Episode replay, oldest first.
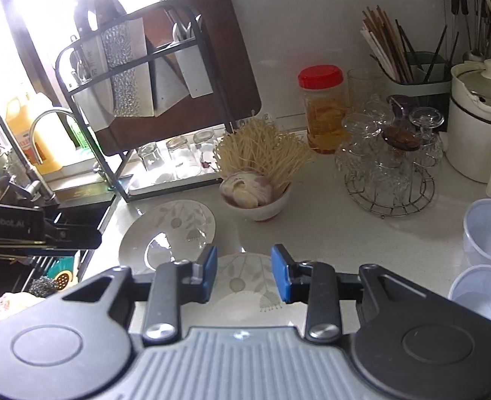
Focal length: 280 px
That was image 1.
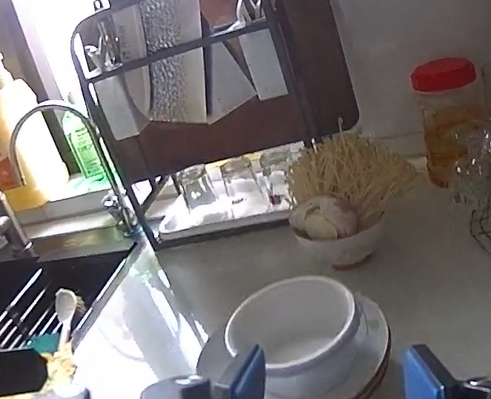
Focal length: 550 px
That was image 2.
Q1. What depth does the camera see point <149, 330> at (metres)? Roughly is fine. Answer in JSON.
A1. {"estimate_m": 0.67}

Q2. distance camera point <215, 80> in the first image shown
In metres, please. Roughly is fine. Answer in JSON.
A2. {"estimate_m": 0.44}

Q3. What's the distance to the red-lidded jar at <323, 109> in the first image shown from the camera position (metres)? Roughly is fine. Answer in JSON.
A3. {"estimate_m": 0.51}

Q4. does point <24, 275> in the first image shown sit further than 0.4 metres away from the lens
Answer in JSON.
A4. {"estimate": true}

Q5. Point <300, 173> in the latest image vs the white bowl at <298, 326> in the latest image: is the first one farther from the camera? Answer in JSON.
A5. {"estimate": true}

